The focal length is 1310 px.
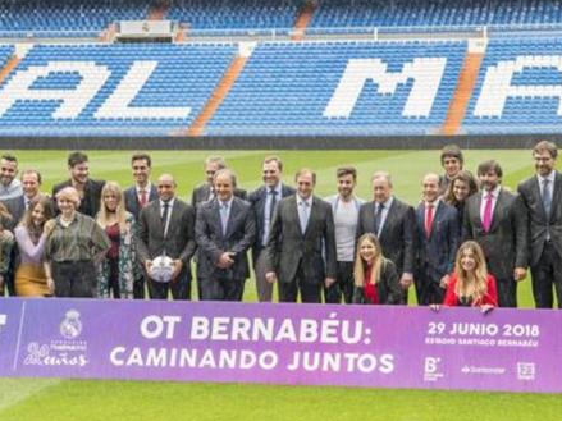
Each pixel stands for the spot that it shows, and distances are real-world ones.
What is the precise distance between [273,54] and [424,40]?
5921 millimetres

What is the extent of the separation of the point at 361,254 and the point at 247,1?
48.4 metres

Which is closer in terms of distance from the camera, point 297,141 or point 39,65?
point 297,141

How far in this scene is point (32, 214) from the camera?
1245 cm

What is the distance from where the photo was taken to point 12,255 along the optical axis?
12564mm

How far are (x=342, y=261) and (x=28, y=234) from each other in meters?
3.05

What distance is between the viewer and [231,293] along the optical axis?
1332 cm

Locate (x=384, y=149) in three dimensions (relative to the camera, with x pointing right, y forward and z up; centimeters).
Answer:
(335, 4231, 198)

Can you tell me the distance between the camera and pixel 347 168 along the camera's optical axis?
1249 cm

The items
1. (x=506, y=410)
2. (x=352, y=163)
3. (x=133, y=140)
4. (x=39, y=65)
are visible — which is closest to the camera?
(x=506, y=410)

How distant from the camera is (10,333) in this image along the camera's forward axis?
1176cm

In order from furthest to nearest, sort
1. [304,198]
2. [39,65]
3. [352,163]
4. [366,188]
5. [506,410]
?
[39,65], [352,163], [366,188], [304,198], [506,410]

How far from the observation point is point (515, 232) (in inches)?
496

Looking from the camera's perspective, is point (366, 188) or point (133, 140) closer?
point (366, 188)

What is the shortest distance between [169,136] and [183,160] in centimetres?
573

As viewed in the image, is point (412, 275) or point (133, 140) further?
point (133, 140)

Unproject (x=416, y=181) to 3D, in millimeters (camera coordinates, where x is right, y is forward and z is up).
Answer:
(3092, 29848, 671)

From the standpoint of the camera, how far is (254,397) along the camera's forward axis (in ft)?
36.4

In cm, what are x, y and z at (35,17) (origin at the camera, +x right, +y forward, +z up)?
(-1110, 5912, 873)

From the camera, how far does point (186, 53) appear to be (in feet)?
172

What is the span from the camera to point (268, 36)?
5377cm

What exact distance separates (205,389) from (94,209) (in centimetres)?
306

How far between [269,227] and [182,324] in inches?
72.9
